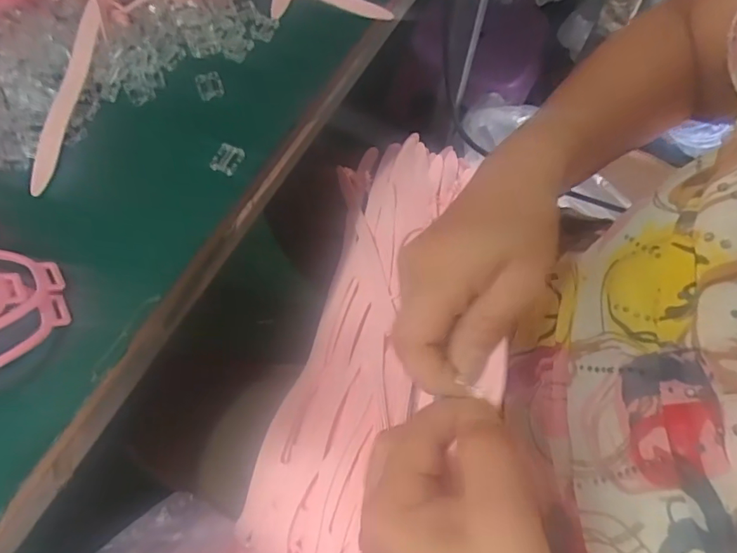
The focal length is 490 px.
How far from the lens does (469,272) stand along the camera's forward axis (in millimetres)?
211

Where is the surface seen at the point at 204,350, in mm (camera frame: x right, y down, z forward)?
(-193, 87, 580)

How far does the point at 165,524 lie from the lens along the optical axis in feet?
1.973

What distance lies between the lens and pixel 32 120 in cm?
31.3

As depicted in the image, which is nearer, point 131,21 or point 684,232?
point 684,232

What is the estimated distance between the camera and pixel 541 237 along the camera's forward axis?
211 millimetres

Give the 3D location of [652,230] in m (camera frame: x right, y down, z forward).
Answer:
(0.138, -0.022, 0.239)

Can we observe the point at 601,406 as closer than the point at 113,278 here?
Yes

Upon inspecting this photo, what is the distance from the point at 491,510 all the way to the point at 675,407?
0.278 feet

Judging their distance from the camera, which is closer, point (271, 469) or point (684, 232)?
point (684, 232)

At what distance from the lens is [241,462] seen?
0.406 meters

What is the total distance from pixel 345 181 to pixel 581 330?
0.275m

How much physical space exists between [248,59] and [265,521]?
1.075ft

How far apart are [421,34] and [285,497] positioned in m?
0.800

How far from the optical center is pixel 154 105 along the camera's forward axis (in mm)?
323

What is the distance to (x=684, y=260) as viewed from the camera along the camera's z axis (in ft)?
0.694

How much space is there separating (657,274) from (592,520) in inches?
4.59

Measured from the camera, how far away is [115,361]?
26.2 cm

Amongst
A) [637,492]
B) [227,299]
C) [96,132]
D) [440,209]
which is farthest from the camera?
[227,299]

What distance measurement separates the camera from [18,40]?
0.330m

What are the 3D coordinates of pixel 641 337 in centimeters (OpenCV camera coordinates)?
(12.3, 2.7, 22.1)

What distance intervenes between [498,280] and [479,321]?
0.065ft

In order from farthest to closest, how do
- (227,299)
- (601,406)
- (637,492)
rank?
(227,299) > (601,406) > (637,492)
